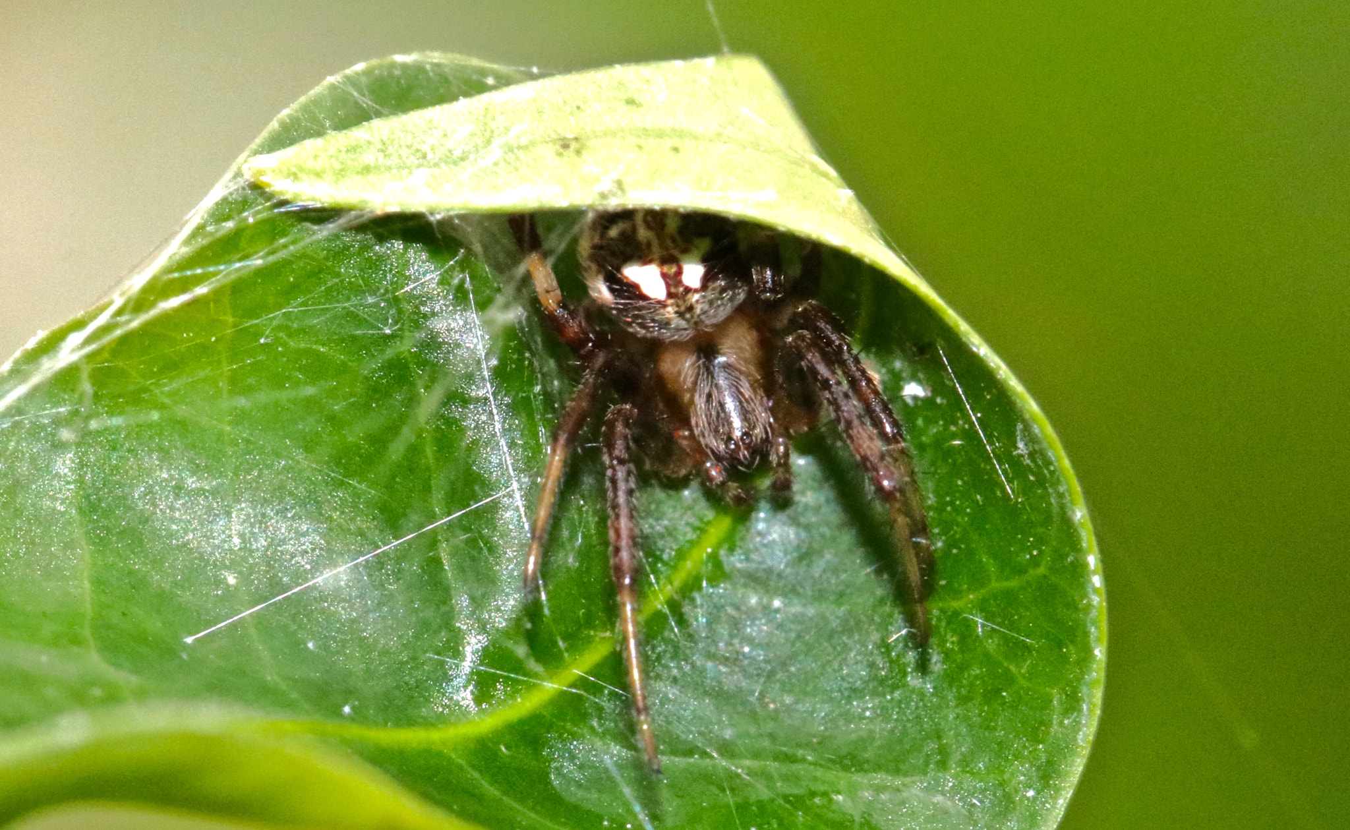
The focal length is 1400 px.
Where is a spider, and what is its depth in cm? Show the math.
Pixel: (708, 384)
Opposite edges: (602, 213), (918, 647)
Span in pixels = sqrt((918 - 602)^2 + (647 - 213)^2) = 537 px
Real span: about 1.7 cm
Distance = focal length * real span / span in pixels = 1400 * 1.7 / 537 = 4.4 cm
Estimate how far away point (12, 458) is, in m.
0.033
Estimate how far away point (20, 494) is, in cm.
3.3
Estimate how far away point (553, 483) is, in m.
0.041
